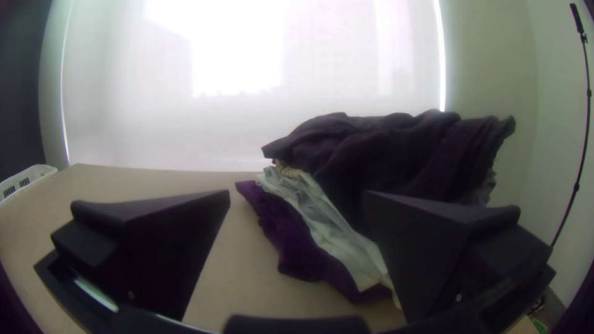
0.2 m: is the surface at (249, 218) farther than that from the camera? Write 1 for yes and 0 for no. 1
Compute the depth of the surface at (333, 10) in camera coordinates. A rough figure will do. Close to 0.58 m.
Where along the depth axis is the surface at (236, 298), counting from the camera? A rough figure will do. 0.18 m from the camera.
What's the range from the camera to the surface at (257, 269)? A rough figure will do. Roughly 0.22 m.
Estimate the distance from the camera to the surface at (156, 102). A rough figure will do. Depth: 0.63 m.
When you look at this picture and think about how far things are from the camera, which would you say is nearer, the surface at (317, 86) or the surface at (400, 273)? Going with the surface at (400, 273).
